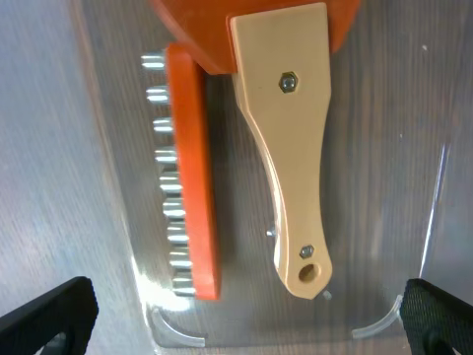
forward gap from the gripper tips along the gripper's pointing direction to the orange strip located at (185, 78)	0.050 m
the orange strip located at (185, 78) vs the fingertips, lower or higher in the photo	Higher
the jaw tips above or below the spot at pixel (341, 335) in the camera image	Above
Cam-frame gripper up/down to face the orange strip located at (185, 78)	Up
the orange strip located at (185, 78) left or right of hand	Left
